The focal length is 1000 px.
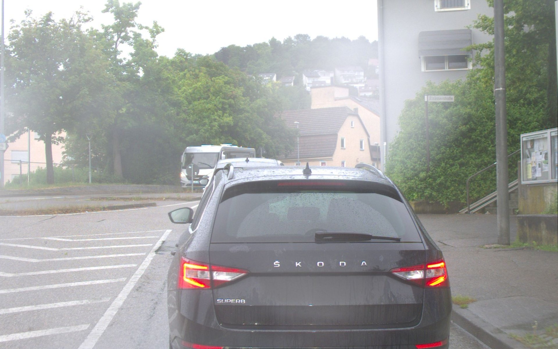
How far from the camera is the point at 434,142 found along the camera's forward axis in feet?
81.0

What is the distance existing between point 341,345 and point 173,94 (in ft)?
169

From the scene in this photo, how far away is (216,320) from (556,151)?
16.1 meters

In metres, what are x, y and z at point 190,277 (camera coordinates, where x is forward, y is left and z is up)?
(5.39, 0.47, -0.57)

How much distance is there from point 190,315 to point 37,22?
41054mm

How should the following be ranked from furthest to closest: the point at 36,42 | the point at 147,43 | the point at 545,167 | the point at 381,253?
1. the point at 147,43
2. the point at 36,42
3. the point at 545,167
4. the point at 381,253

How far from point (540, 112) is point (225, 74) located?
182 ft

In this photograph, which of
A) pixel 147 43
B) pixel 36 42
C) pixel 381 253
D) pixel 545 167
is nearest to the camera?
pixel 381 253

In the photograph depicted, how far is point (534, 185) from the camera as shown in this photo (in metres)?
21.2

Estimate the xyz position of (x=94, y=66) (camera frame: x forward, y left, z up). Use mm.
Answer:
(44549, 8198, 4661)

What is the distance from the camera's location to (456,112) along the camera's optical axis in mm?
24875

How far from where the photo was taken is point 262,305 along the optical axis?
5.20m

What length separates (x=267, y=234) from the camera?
17.5 feet

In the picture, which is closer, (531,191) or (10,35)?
(531,191)

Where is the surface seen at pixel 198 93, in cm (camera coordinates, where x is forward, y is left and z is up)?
(6221, 495, 479)

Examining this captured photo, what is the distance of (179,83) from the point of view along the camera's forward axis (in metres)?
56.2

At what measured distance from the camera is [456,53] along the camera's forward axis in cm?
3236

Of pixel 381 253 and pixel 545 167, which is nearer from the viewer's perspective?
pixel 381 253

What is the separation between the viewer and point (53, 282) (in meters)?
12.2

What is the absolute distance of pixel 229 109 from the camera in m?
61.5

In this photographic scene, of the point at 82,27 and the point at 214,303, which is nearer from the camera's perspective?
the point at 214,303

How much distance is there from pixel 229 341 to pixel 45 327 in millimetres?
4203

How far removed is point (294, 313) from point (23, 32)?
4183 centimetres
